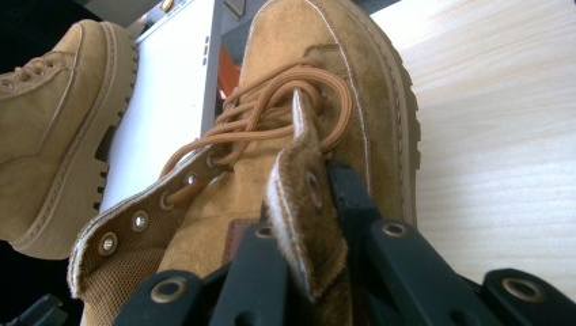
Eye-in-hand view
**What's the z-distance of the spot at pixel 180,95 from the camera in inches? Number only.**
11.0

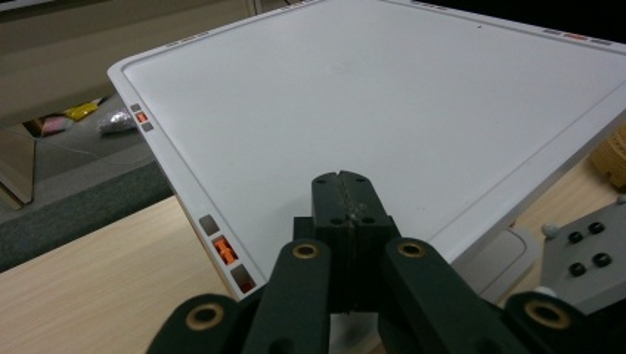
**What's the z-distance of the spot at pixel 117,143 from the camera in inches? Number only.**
67.2

